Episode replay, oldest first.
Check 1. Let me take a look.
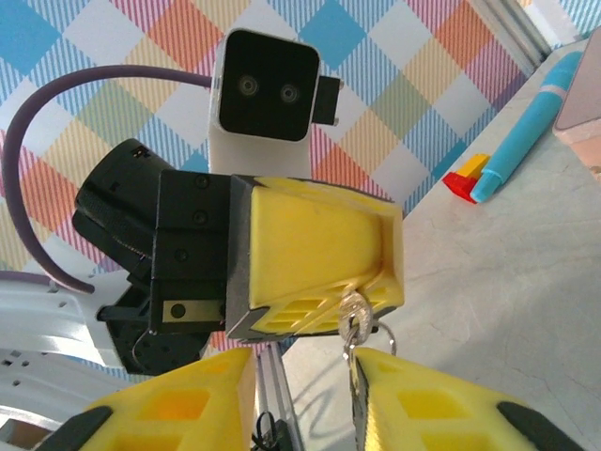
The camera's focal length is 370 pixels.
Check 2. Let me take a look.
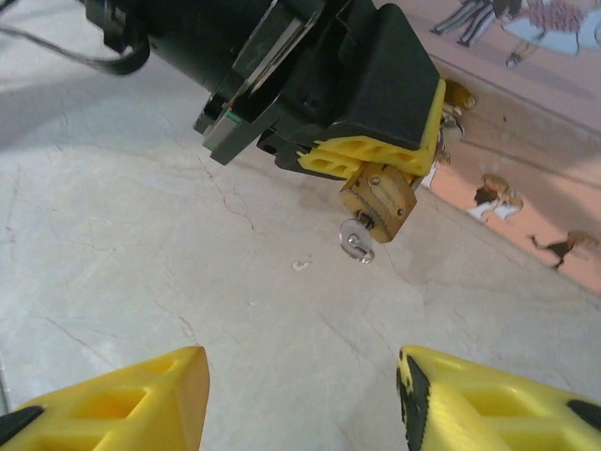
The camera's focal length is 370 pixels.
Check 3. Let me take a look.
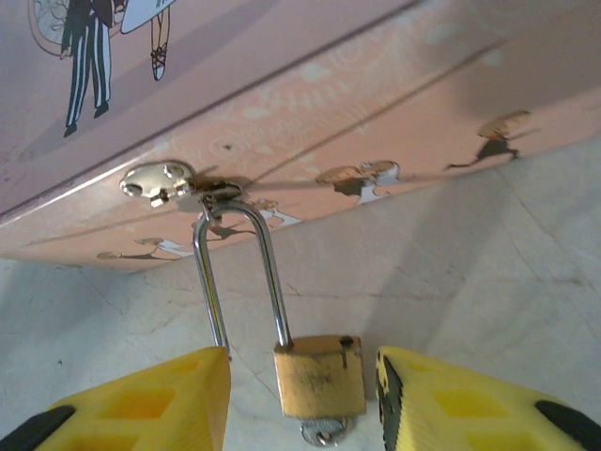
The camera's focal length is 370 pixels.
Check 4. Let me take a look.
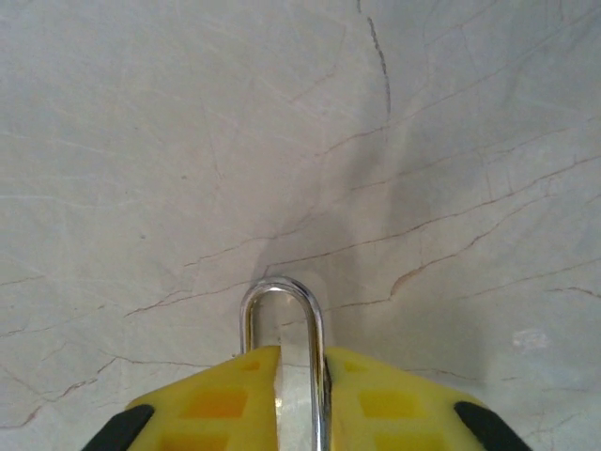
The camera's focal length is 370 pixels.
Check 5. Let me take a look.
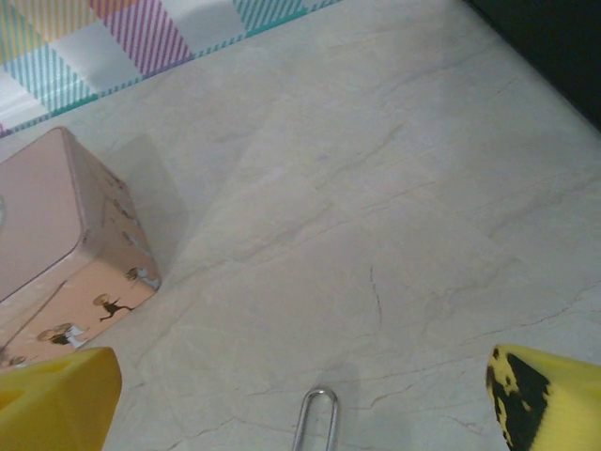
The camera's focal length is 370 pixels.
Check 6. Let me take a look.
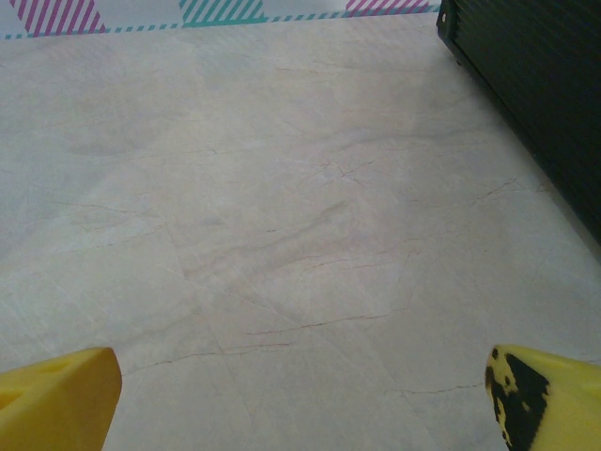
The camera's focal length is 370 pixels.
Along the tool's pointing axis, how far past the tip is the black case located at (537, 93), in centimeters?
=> 14 cm
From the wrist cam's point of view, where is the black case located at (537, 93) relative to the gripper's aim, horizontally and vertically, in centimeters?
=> 13 cm to the right, then 5 cm up
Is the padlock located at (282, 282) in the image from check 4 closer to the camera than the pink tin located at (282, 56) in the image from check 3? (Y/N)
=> N
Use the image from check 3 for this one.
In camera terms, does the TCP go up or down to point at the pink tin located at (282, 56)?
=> up
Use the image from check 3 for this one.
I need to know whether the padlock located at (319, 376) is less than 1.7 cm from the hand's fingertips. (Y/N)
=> N
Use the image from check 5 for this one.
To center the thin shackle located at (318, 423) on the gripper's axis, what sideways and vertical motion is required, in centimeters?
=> 1 cm to the right, then 13 cm down
